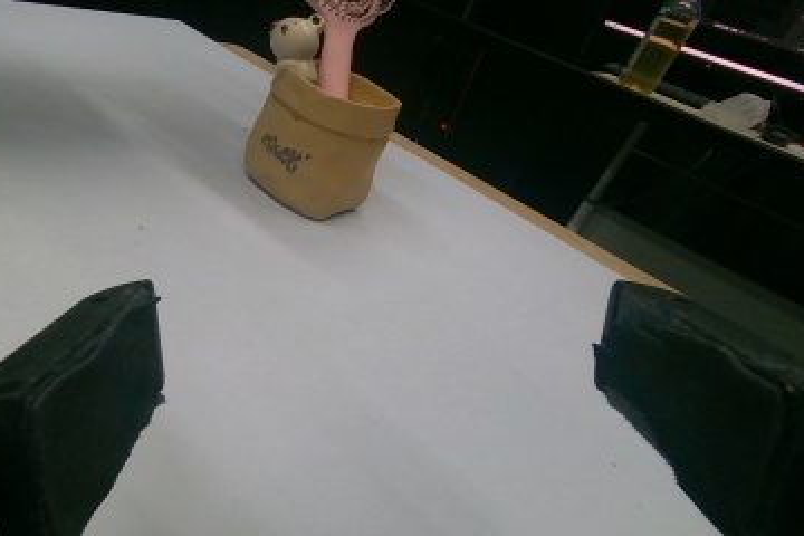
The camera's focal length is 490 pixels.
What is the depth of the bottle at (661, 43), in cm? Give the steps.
True size ≈ 7.6 cm
Opposite edges: (647, 34), (677, 53)
Size in pixels = √((677 − 647)² + (53 − 34)²) = 36 px
Depth = focal length × true size ÷ size in pixels = 490 × 7.6 ÷ 36 = 103.4 cm
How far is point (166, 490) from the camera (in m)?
0.143
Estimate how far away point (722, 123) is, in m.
0.998
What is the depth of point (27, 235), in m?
0.215
